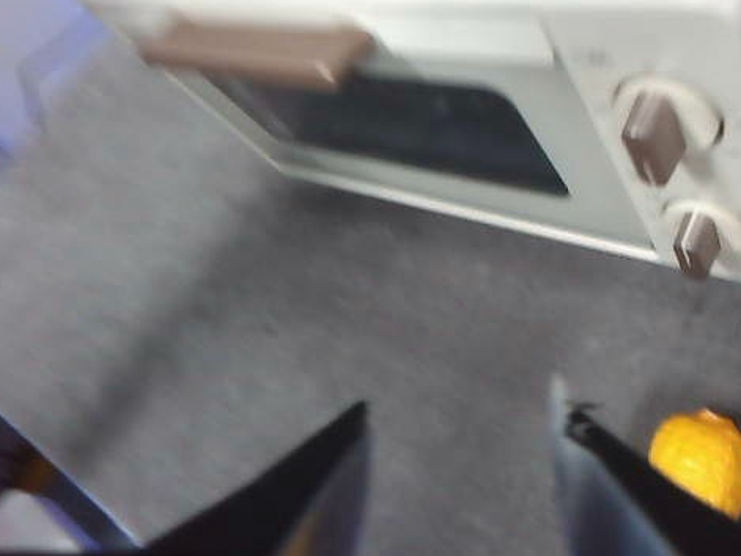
**Check the wrist cam and decide if the hand goes up or down to aim at the corn.
a: up
b: down**
b

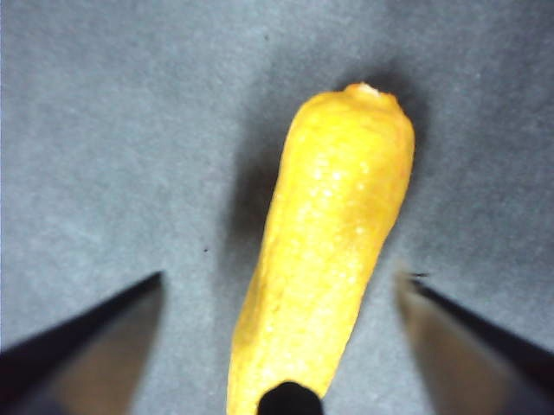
**Check the wrist cam and decide if the hand goes up or down to aim at the corn.
a: up
b: down**
a

